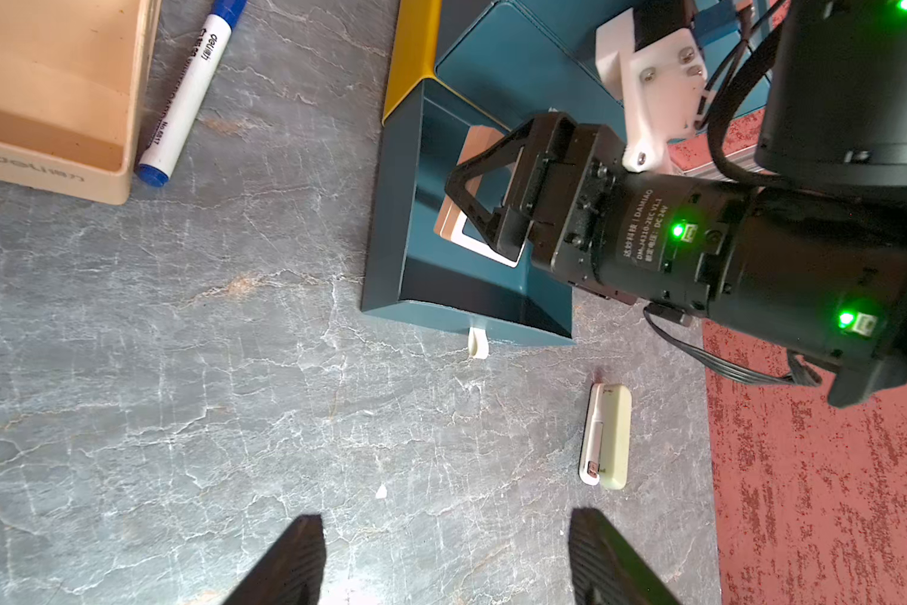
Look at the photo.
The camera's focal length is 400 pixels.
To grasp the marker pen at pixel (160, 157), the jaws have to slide left.
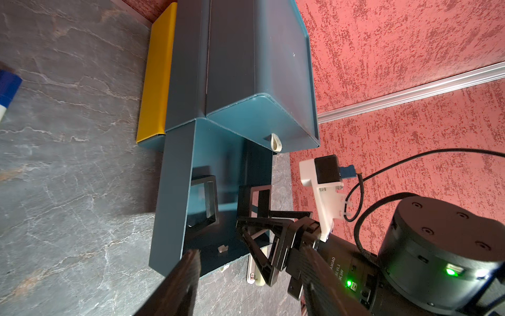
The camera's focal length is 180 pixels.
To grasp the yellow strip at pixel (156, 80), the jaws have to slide left.
